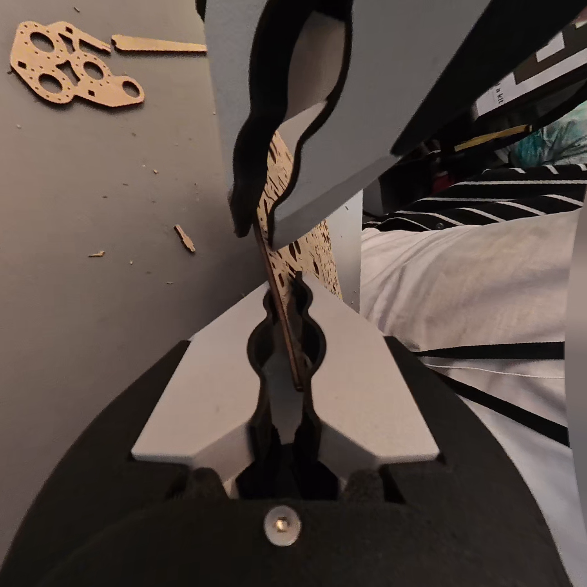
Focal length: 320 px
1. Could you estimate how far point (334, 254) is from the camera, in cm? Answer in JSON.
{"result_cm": 32}
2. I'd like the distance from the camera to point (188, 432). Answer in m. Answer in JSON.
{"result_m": 0.07}
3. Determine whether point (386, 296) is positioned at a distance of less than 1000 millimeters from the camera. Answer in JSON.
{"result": true}
